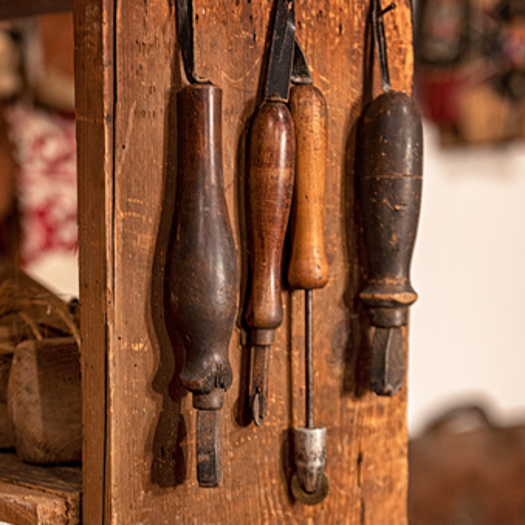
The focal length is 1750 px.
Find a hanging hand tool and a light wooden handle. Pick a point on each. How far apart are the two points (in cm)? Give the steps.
Hanging hand tool: pixel (200, 247), depth ≈ 77.7 cm
Light wooden handle: pixel (268, 211), depth ≈ 79.6 cm
Difference across the image ≈ 3.5 cm
Depth difference = 79.6 − 77.7 = 1.9 cm
Distance = √(difference across the image² + depth difference²) = √(3.5² + 1.9²) = 4.0 cm
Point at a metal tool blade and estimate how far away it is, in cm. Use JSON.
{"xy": [281, 44], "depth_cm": 80.5}
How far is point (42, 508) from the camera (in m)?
0.805
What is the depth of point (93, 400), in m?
0.793
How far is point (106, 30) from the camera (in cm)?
76.3
